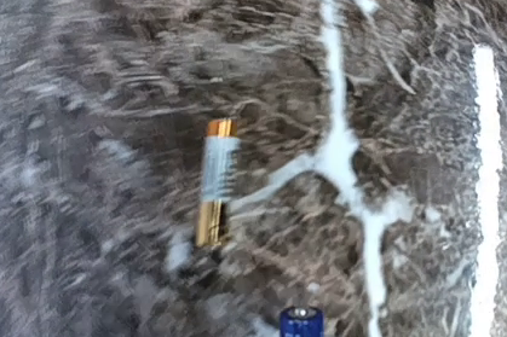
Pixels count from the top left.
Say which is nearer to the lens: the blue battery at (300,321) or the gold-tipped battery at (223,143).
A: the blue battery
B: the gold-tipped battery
A
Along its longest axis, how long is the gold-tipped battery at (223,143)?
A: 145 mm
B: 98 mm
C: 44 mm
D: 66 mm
C
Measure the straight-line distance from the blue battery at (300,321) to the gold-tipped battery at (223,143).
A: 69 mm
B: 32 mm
A
